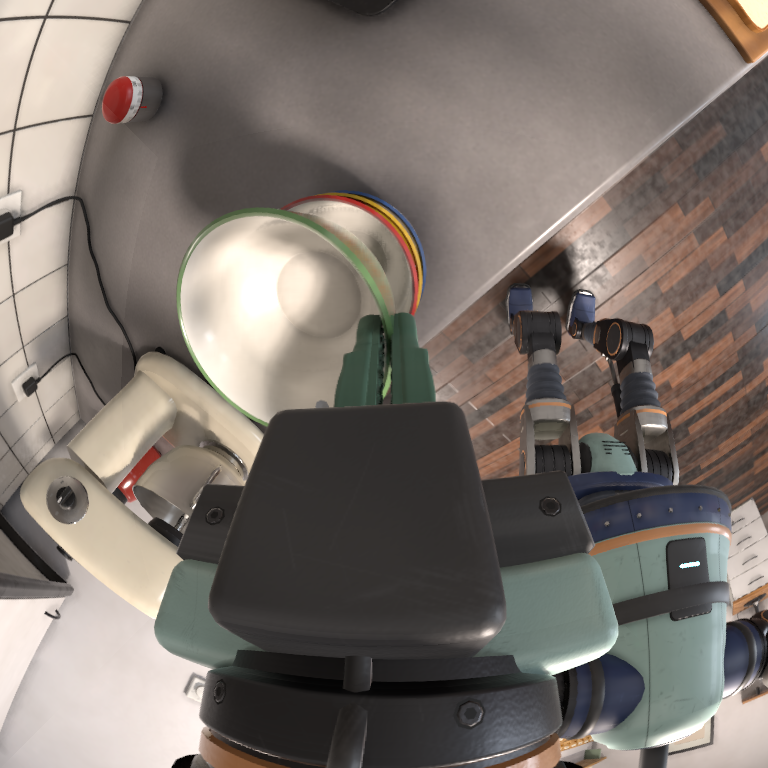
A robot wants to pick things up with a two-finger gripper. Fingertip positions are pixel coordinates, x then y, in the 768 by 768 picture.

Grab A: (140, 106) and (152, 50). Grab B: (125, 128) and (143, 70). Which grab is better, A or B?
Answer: B

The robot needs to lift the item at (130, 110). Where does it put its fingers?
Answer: [[127, 130], [139, 68]]

